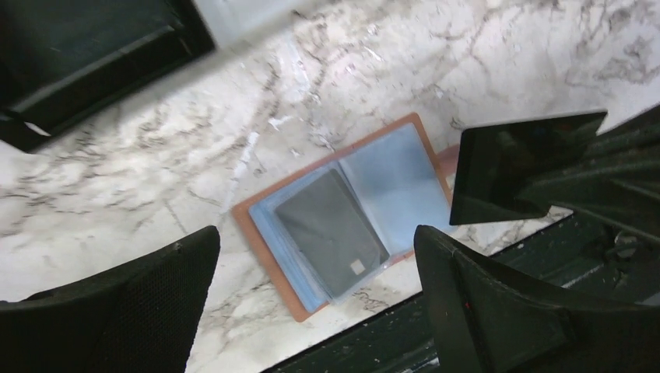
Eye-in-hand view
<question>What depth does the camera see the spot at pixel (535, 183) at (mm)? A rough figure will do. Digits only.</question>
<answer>158</answer>
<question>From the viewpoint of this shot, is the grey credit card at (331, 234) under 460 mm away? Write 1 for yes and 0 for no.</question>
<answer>1</answer>
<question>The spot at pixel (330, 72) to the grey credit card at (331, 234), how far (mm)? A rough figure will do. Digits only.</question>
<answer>120</answer>
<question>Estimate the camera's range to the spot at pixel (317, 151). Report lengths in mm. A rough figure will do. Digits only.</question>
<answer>253</answer>
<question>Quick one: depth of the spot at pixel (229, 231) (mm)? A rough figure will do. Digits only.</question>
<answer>245</answer>
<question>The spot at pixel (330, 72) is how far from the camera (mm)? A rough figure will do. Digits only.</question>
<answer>247</answer>
